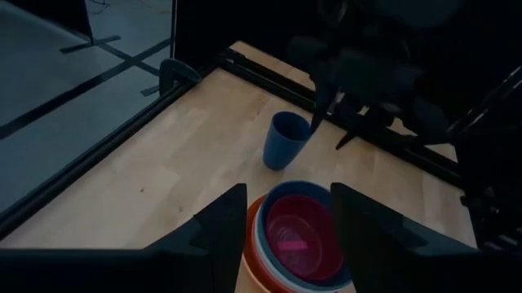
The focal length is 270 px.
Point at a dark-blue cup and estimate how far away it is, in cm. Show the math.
Position in the image: (294, 127)
Edge pixels: (278, 169), (295, 114)
Span in pixels = √((295 − 278)² + (169 − 114)²) = 58 px
Actual span ≈ 11.6 cm
Depth = focal length × actual span / span in pixels = 270 × 11.6 / 58 = 54.0 cm
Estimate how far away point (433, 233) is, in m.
0.065
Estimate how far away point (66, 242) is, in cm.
35.6
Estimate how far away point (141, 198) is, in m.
0.427
